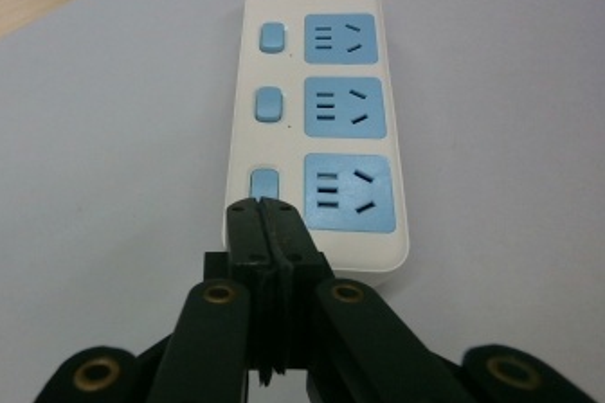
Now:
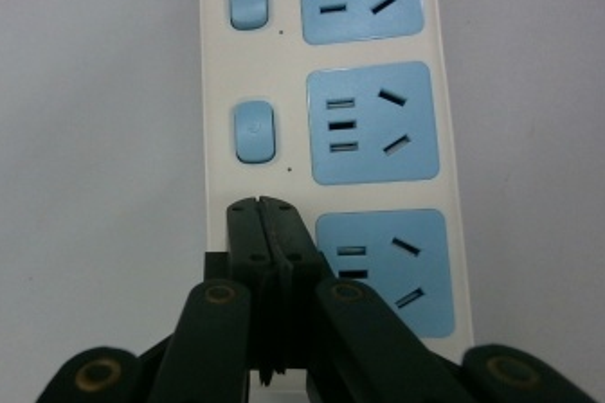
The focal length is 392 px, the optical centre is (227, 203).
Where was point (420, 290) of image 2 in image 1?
[372, 203]
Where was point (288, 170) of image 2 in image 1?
[289, 127]
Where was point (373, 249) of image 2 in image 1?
[342, 176]
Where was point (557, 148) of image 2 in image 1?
[472, 154]
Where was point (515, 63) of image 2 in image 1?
[443, 104]
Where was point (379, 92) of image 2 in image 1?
[349, 91]
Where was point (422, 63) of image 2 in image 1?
[376, 78]
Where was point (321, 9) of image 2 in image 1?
[316, 47]
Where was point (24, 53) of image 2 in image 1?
[111, 69]
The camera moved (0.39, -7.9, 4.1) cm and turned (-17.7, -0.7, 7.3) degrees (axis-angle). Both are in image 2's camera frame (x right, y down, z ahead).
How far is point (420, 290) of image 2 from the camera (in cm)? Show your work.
Match in image 1: (372, 203)
Lens distortion: small
Corrected for the turn = (372, 203) rotated by (17.7, 0.7, -7.3) degrees = (377, 57)
Shift in y = 57 - 290 = -233 px
Pixels from centre = 57 - 203 = -146 px
Depth = (focal length · move down - pixels from centre · move ahead) / shift = (392 · (-7.9) - (-146) · 4.1) / (-233) = (-3096.8 - (-598.6)) / (-233) = -2498.2 / (-233) = 10.7 cm
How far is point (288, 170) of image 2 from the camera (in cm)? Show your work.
Match in image 1: (289, 127)
Lens distortion: small
Corrected for the turn = (289, 127) rotated by (17.7, 0.7, -7.3) degrees = (282, -20)
Shift in y = -20 - 170 = -190 px
Pixels from centre = -20 - 203 = -223 px
Depth = (focal length · move down - pixels from centre · move ahead) / shift = (392 · (-7.9) - (-223) · 4.1) / (-190) = (-3096.8 - (-914.3)) / (-190) = -2182.5 / (-190) = 11.5 cm
